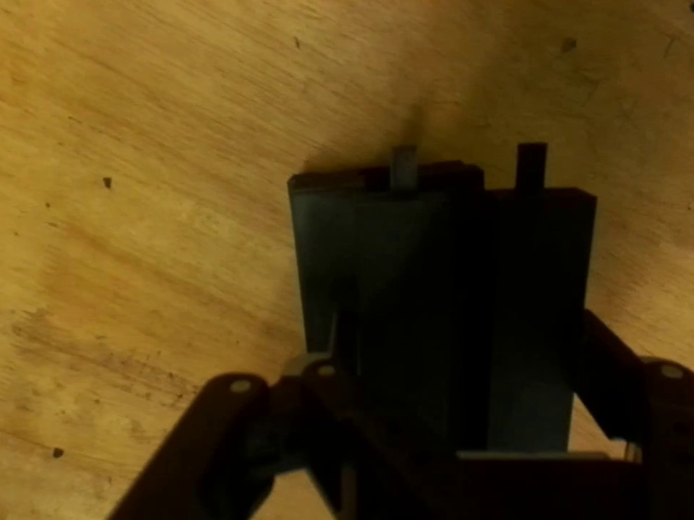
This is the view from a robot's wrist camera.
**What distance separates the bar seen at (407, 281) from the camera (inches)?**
5.8 inches

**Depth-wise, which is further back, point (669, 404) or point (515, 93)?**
point (515, 93)

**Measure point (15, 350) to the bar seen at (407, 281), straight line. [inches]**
7.9 inches

